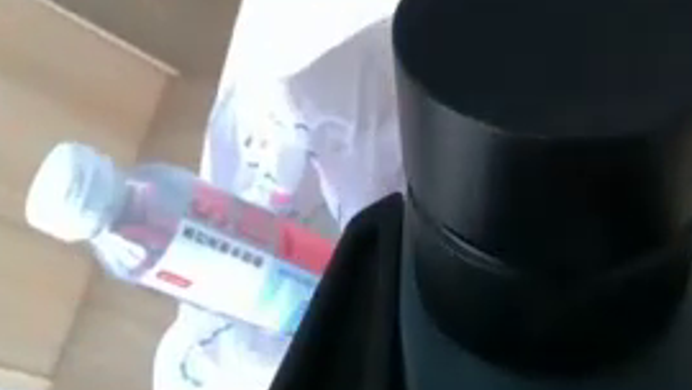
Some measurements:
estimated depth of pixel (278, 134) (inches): 19.1
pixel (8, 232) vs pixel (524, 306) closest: pixel (524, 306)
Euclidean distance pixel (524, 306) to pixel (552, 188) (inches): 0.6
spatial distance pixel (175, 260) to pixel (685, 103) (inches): 13.2
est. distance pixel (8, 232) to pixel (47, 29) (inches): 7.1
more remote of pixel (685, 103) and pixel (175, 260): pixel (175, 260)
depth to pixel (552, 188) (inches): 2.8
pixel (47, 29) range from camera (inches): 31.0
